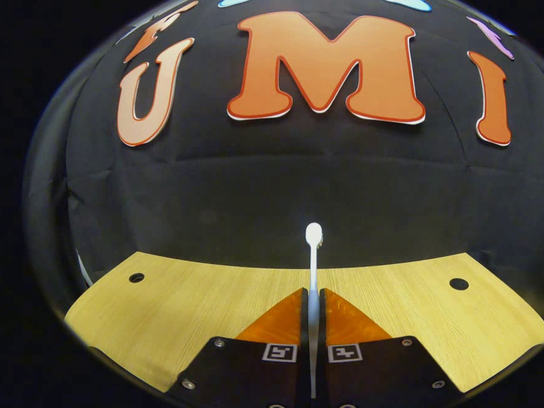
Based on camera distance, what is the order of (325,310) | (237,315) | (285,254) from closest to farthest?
(325,310), (237,315), (285,254)

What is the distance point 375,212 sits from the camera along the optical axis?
35.2cm

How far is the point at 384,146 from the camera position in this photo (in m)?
0.292

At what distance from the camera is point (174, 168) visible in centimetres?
39.7

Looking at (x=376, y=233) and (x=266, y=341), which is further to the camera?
(x=376, y=233)

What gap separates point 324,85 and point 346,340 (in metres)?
0.361

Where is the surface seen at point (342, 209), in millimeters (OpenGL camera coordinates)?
(134, -11, -363)

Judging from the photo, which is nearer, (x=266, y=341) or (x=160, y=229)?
(x=266, y=341)

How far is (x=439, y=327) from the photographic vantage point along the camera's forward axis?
18.1cm

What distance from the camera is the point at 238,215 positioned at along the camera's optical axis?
415 millimetres

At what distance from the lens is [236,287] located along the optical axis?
0.403 meters

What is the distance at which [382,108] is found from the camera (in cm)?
26.0

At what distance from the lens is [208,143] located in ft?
1.173

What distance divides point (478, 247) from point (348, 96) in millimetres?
592

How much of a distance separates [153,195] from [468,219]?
808mm

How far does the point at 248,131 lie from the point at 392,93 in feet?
0.876

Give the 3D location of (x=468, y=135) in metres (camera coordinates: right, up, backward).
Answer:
(0.387, 0.168, -0.226)
